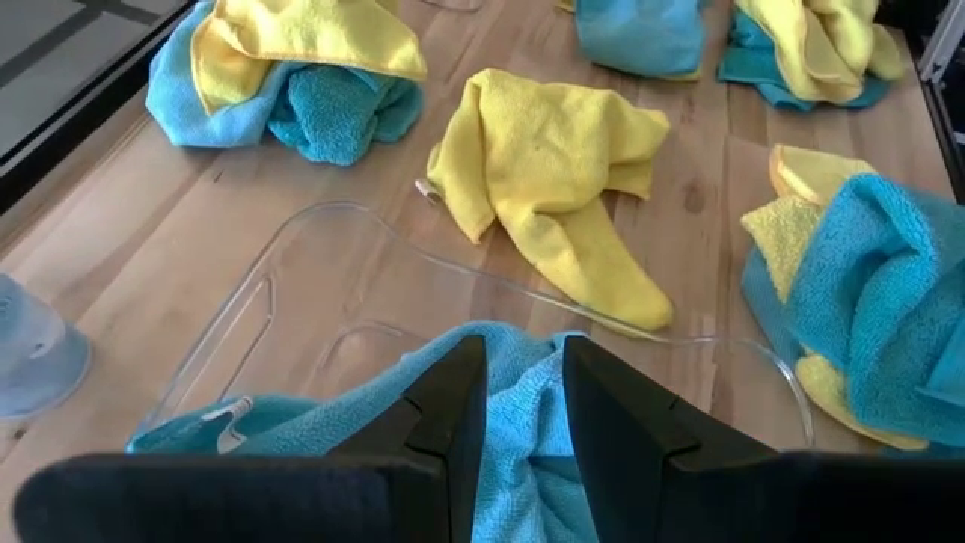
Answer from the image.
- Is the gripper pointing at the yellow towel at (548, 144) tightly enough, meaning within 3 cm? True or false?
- false
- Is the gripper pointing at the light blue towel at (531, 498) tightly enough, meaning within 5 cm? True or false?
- false
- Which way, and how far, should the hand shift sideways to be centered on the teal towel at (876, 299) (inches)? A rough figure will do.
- right 9 in
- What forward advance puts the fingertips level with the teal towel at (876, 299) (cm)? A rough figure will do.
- about 18 cm
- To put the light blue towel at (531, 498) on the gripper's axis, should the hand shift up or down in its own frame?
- down
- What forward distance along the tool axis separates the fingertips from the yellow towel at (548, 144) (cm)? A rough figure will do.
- about 30 cm
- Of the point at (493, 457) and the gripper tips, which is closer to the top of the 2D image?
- the gripper tips
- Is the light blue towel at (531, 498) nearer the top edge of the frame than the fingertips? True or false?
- false
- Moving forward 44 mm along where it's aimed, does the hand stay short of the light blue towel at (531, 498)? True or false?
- true
